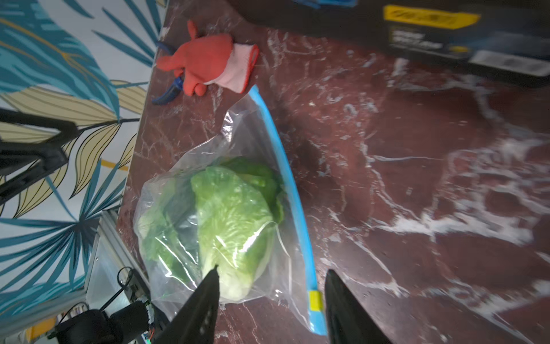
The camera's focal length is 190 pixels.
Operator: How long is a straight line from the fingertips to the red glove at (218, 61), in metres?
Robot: 0.310
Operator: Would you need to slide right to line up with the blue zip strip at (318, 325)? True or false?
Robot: True
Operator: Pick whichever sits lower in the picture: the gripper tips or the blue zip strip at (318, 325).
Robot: The blue zip strip at (318, 325)
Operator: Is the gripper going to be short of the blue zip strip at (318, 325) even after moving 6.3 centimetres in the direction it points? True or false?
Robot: False
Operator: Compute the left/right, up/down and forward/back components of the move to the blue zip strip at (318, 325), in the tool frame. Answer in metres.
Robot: right by 0.040, down by 0.096 and forward by 0.030
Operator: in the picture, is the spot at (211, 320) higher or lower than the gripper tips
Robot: Lower
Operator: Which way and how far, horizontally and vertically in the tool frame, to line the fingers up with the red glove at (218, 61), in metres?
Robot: left by 0.085 and up by 0.094
